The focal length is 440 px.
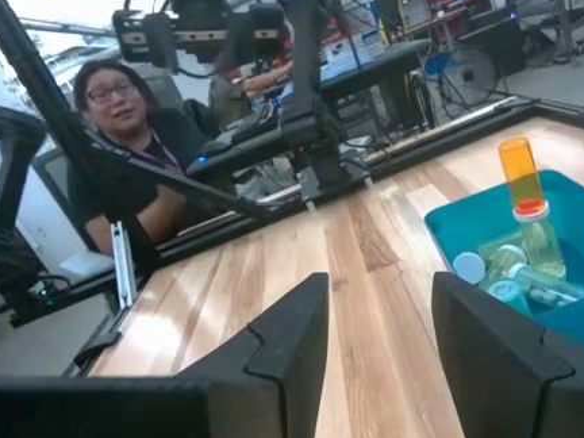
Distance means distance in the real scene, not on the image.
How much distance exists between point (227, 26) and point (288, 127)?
0.239 m

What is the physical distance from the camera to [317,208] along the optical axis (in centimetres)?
74.1

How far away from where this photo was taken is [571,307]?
230mm

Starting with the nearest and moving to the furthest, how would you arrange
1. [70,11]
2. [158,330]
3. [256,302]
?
[256,302] < [158,330] < [70,11]

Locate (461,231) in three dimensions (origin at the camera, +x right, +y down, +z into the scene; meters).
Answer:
(0.161, 0.012, 0.402)

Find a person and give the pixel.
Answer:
(127, 138)

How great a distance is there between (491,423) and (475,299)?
0.076 feet

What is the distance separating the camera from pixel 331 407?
334mm

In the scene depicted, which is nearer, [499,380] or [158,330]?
[499,380]

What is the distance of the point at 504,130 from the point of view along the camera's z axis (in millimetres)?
706

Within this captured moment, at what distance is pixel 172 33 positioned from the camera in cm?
48.5

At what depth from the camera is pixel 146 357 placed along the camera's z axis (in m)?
0.532

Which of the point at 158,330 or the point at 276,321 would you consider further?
the point at 158,330

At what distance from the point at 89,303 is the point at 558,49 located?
421.3 centimetres

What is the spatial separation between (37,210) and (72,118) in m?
3.229

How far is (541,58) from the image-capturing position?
12.018ft

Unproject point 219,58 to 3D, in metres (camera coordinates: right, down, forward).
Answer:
(-0.081, -0.183, 0.510)

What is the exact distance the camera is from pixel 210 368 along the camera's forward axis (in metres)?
0.062
